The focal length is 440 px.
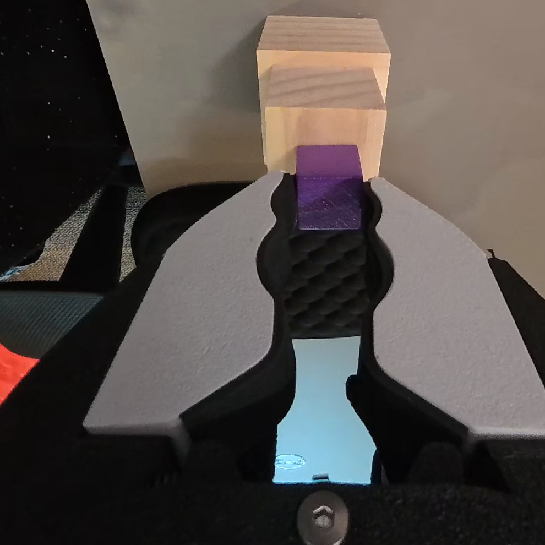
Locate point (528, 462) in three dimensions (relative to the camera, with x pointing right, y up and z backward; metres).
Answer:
(0.034, -0.025, -0.059)

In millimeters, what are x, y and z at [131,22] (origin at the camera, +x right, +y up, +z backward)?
(-64, 117, -201)

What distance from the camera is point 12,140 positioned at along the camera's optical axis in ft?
0.844

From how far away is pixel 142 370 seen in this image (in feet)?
0.250

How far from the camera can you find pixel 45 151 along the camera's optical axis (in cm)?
27.0

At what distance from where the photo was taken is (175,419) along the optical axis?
0.226 ft

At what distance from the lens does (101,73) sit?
9.23 inches

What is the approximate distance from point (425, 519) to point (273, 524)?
0.017m

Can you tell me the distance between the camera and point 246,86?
218mm

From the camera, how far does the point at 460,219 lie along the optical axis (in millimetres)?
267

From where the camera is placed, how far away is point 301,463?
514 millimetres

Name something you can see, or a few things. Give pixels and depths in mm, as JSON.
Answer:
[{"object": "purple cube", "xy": [328, 189], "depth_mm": 130}]
